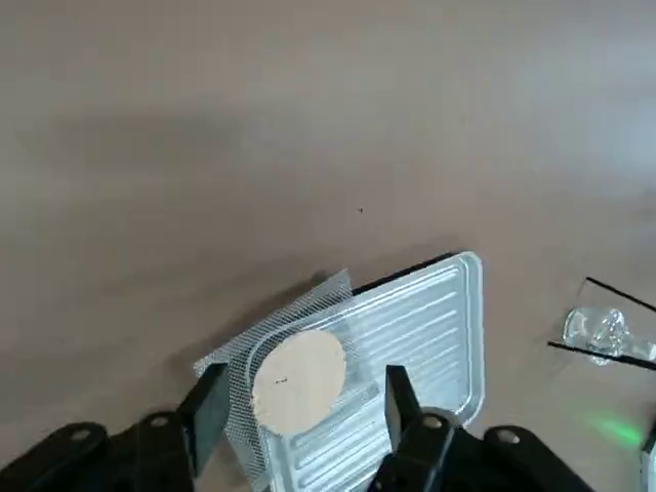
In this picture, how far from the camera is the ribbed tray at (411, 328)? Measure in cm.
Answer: Roughly 37.2 centimetres from the viewpoint.
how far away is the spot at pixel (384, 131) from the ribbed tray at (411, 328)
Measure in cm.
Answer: Roughly 18.0 centimetres in a straight line.
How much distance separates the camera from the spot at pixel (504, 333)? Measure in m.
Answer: That's 0.470 metres.
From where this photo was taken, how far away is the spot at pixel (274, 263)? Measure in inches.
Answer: I'd say 11.2 inches.
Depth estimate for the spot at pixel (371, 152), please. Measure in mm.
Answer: Looks like 315 millimetres.
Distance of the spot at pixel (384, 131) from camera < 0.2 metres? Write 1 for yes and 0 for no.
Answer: 0
